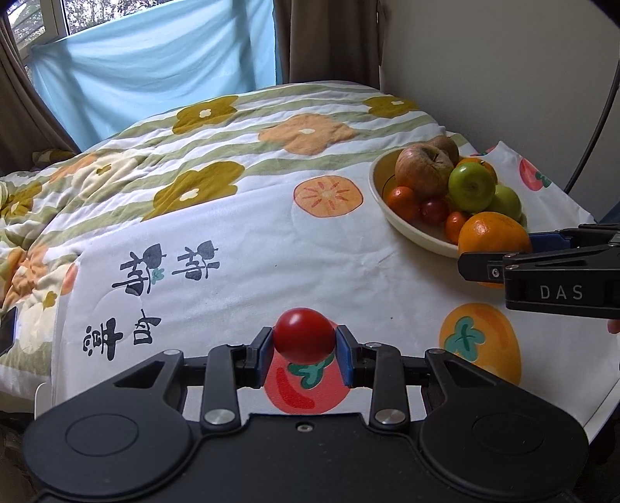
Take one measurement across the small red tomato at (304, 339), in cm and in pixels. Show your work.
True span ~ 2.9 cm
Edges: (304, 308), (304, 365)
Apparent span = 365 - 308 = 57 px
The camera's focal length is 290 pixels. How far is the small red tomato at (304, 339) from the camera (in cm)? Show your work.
Distance = focal length * true span / apparent span = 290 * 2.9 / 57 = 14.8 cm
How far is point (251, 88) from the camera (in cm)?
132.0
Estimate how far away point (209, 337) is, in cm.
23.2
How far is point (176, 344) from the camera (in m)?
0.228
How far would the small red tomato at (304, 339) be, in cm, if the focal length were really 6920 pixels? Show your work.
Distance = focal length * true span / apparent span = 6920 * 2.9 / 57 = 352.1 cm
